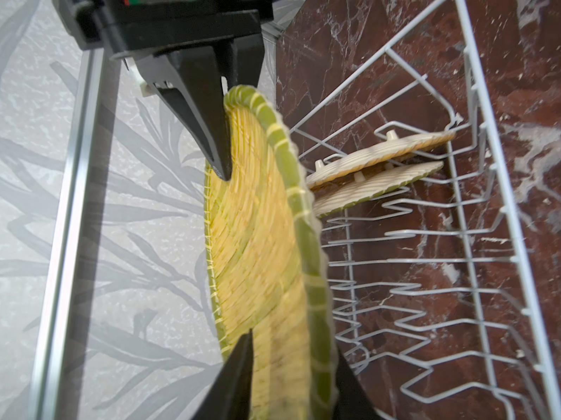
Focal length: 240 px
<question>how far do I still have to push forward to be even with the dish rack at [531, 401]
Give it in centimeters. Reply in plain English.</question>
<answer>Ignoring sideways offset, the dish rack at [531, 401] is ahead of the fingertips along the tool axis by 4.7 cm.</answer>
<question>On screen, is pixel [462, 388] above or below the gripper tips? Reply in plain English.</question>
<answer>Pixel [462, 388] appears below the gripper tips in the image.</answer>
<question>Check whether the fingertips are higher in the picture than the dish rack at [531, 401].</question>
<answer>Yes.</answer>
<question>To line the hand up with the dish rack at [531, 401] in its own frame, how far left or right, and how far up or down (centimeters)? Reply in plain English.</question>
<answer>The alignment correction needed for the dish rack at [531, 401] in the end effector's frame is 20.4 cm right and 13.4 cm down.</answer>
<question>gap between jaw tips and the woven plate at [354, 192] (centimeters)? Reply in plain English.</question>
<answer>The gap from the gripper tips to the woven plate at [354, 192] is around 12.8 cm.</answer>
